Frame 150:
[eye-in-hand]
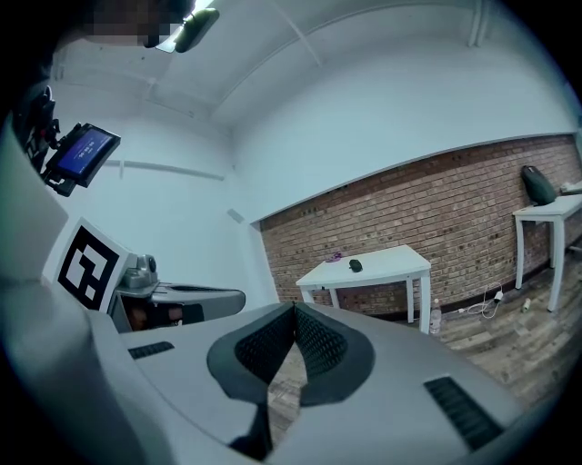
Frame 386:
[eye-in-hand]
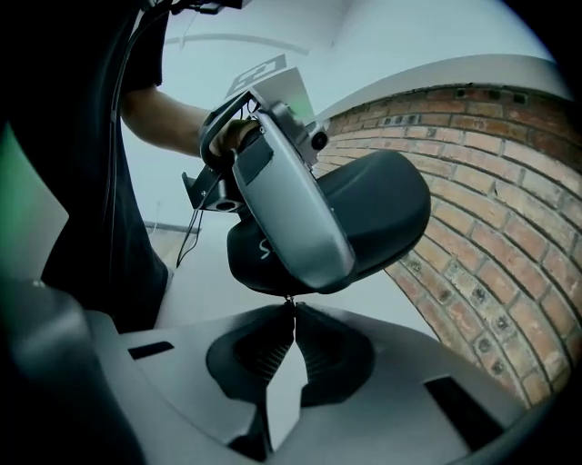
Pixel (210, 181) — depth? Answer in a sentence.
Pixel (210, 181) sits 11.4cm from the camera.
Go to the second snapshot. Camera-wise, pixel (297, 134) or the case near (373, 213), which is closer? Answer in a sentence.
Measured from the camera, the closer of pixel (297, 134) and the case near (373, 213) is the case near (373, 213).
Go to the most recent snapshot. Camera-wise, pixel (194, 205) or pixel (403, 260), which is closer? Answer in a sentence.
Of pixel (194, 205) and pixel (403, 260), the camera is closer to pixel (194, 205).
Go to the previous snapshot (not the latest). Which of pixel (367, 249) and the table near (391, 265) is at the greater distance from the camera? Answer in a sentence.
Between pixel (367, 249) and the table near (391, 265), the more distant from the lens is pixel (367, 249).
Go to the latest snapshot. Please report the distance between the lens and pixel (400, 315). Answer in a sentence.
The z-distance from the camera to pixel (400, 315) is 27.2cm.
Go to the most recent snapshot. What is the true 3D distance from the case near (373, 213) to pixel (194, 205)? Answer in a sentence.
Measured point to point, the case near (373, 213) and pixel (194, 205) are 15.8cm apart.
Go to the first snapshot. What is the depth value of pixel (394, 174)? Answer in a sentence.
Pixel (394, 174) appears at a camera distance of 101.0cm.
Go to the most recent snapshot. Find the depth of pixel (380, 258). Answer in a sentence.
The distance from the camera to pixel (380, 258) is 7.0cm.
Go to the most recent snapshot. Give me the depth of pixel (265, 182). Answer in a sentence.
The depth at pixel (265, 182) is 6.6cm.
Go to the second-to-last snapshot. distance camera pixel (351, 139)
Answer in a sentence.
The distance between the lens and pixel (351, 139) is 104.3cm.
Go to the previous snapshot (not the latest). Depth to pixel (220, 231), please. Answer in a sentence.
The depth at pixel (220, 231) is 155.7cm.
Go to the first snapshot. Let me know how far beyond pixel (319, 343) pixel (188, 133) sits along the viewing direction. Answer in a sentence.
The distance from the camera to pixel (188, 133) exceeds that to pixel (319, 343) by 120.9cm.
